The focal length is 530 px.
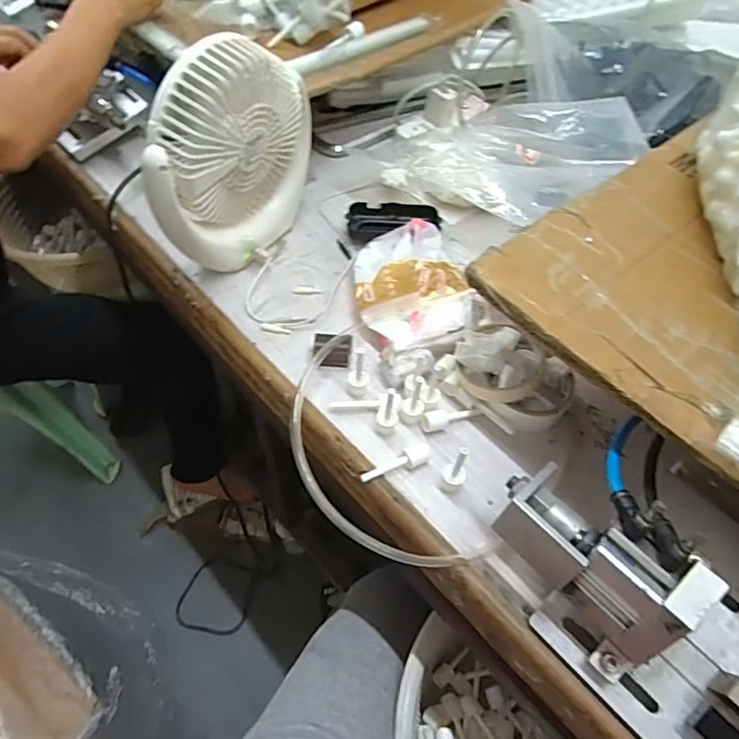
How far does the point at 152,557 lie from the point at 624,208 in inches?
41.90

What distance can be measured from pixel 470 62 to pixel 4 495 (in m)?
1.266

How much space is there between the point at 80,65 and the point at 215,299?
0.934 ft

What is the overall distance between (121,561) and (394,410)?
0.944 metres

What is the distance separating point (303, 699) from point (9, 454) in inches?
40.02

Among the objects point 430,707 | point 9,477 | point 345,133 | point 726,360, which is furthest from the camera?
point 9,477

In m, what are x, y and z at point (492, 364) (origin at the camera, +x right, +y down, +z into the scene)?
(0.113, -0.005, 0.486)

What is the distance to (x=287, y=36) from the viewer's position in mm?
656

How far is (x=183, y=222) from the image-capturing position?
500 millimetres

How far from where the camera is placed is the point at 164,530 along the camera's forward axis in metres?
1.108

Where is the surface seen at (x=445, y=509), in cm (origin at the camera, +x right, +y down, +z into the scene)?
(6.5, 12.1, 45.5)

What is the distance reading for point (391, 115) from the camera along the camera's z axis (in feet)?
2.455

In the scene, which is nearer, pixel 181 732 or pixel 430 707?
pixel 430 707

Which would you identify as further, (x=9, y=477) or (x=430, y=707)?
(x=9, y=477)

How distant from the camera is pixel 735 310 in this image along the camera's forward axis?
16.02 inches

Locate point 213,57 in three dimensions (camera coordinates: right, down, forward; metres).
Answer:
(-0.133, -0.265, 0.449)

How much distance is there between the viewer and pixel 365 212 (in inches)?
25.48

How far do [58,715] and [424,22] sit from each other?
0.998 metres

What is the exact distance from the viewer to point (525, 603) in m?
0.410

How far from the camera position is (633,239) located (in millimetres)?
455

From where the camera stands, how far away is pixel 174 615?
41.43 inches

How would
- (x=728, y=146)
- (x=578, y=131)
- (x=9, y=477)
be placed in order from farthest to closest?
(x=9, y=477) > (x=578, y=131) > (x=728, y=146)

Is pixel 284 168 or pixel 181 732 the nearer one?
pixel 284 168
